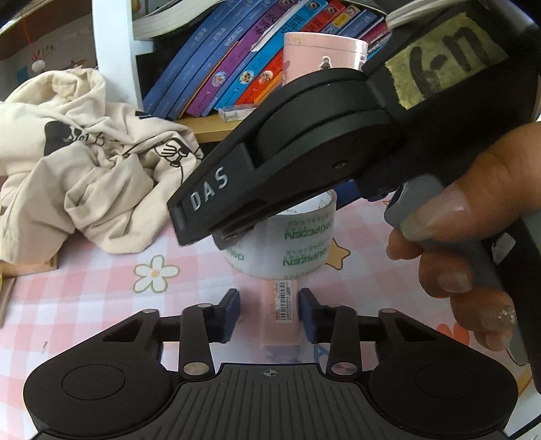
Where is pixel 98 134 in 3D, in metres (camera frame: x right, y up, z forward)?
(-0.162, 0.093, 0.183)

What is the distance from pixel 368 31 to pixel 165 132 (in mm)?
341

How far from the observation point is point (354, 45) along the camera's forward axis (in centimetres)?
16.7

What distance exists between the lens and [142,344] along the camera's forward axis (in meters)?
0.068

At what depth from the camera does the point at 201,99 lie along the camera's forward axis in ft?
1.029

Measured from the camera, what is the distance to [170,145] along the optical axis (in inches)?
8.83

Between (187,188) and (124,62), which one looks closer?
(187,188)

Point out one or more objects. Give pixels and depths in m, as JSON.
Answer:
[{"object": "pink checked mat", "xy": [101, 304], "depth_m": 0.158}]

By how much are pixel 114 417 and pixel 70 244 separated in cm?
23.9

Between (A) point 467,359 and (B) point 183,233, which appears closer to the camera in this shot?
(A) point 467,359

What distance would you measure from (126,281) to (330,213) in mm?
163

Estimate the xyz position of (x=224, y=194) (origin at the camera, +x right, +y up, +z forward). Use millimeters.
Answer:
(-14, 12, 72)

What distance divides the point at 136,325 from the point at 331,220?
0.127 m

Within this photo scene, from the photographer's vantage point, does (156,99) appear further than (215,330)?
Yes

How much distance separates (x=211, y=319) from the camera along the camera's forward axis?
0.099 metres

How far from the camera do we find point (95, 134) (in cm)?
17.9

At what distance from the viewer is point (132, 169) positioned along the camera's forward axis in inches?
7.93

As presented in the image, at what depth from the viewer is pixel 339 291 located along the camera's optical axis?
17.8 centimetres
